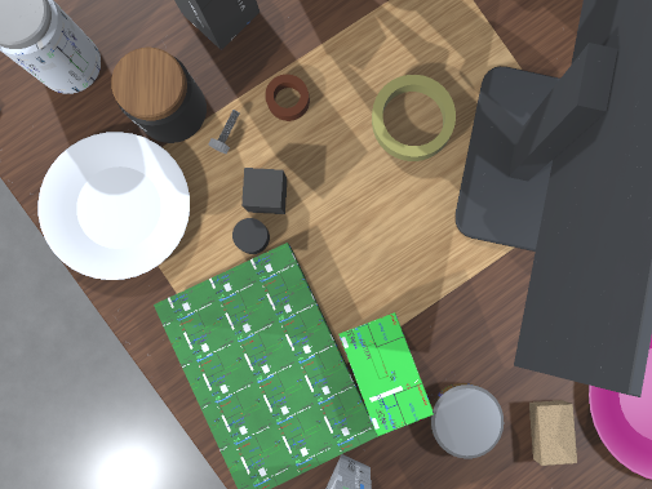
<question>Looking at this photo, what's the depth of point <31, 25>? Roughly is fine.</question>
<answer>733 millimeters</answer>
<question>Give me the depth of point <319, 398>. Roughly is fine.</question>
<answer>779 millimeters</answer>
<question>What's the z-distance of the jar located at <159, 94> from the camera? Roughly is fine.</question>
<answer>765 millimeters</answer>
<question>how far point <275, 367> from the jar located at <159, 94>
Roughly is fine.</question>
<answer>328 millimeters</answer>
<question>Would you say point <279, 407> sits under 300 millimeters away from the camera? Reply YES or NO.</question>
<answer>NO</answer>
